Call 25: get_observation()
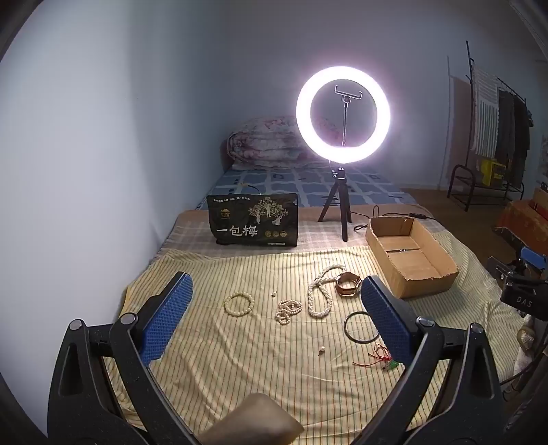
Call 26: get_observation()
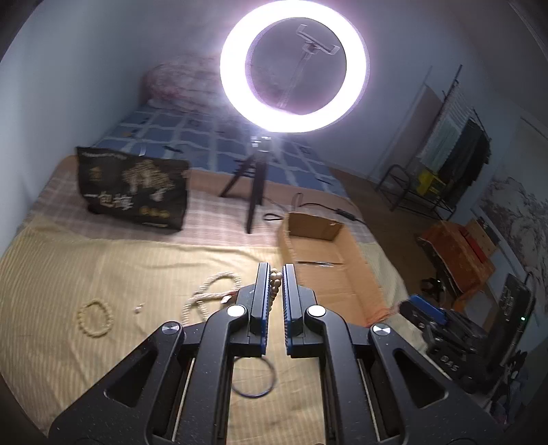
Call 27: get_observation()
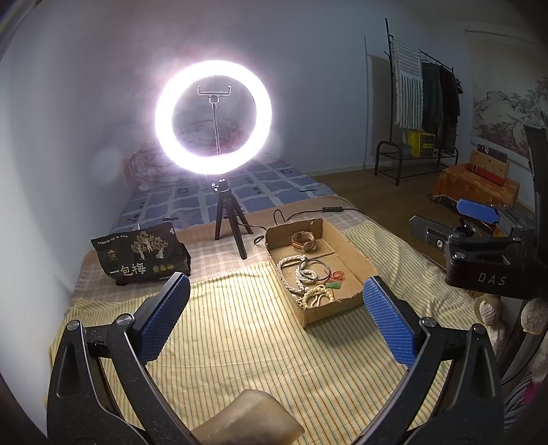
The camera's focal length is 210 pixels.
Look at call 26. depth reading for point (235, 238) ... 42.8cm
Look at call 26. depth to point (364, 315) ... 37.2cm
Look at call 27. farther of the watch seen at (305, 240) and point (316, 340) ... The watch seen at (305, 240)
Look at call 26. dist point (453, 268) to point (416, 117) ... 158.9cm
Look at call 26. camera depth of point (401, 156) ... 205.6cm
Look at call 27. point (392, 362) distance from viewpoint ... 24.6cm
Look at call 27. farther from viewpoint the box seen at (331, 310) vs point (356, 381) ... The box seen at (331, 310)
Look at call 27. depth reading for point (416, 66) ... 138.9cm
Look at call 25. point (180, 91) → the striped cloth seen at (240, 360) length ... 86.0cm
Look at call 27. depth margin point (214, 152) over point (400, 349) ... 38.6cm
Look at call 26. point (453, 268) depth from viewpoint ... 118.1cm
